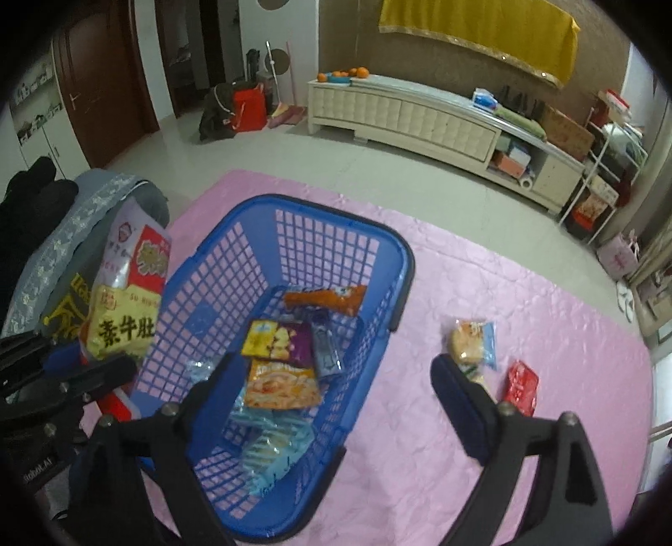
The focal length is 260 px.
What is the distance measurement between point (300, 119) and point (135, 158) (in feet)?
4.713

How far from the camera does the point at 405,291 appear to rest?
7.19 inches

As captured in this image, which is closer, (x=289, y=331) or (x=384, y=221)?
(x=289, y=331)

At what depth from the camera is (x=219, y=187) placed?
444mm

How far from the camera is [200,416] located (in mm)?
67

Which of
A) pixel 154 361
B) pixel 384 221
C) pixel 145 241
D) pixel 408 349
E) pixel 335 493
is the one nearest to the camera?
pixel 145 241

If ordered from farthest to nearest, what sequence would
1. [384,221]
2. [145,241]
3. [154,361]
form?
[384,221], [154,361], [145,241]

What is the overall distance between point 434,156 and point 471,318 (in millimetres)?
1279

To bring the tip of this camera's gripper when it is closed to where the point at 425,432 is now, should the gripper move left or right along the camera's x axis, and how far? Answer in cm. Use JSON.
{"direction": "right", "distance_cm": 9.3}

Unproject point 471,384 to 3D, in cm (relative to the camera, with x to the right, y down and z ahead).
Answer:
(5.1, 3.7, 8.3)

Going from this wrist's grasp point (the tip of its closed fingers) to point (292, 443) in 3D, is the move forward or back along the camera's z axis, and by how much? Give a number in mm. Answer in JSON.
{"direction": "forward", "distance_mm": 36}

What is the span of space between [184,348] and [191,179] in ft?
4.507

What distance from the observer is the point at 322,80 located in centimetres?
113.8

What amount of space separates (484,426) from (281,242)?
0.254m

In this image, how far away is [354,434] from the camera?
0.760ft

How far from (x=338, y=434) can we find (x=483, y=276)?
0.326 m

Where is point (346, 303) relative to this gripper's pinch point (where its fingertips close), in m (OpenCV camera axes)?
(0.008, -0.019, 0.128)

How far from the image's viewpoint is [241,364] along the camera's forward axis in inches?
4.14

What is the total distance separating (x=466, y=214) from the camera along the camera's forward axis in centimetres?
106.5

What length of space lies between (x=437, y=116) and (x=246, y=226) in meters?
1.313

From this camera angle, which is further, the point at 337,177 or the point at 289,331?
the point at 337,177

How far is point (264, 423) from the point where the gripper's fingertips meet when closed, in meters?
0.103

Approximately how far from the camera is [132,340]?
0.102 metres

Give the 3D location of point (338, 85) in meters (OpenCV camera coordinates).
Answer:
(0.009, -1.108, 1.108)

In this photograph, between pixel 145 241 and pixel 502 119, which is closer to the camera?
pixel 145 241

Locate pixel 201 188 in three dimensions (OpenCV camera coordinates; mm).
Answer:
(-713, -512, 1146)

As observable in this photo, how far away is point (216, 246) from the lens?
0.705 feet
